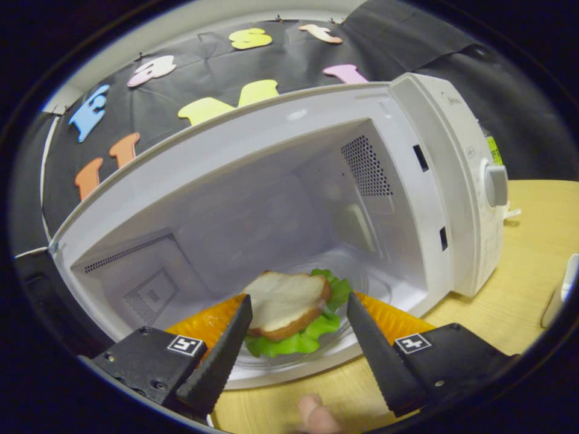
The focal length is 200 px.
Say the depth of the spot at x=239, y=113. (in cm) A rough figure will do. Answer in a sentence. Its depth is about 9 cm.
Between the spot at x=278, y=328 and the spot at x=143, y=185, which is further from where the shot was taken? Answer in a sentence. It's the spot at x=278, y=328.
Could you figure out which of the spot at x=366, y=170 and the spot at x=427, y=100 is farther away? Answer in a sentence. It's the spot at x=366, y=170.
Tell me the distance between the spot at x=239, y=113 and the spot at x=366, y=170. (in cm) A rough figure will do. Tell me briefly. approx 11 cm
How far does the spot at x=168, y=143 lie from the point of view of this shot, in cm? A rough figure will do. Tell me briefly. 8 cm or so.
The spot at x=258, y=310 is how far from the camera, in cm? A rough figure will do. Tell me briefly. Looks like 16 cm.
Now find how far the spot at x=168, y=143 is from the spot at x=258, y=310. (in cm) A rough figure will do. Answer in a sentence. It comes to 17 cm.
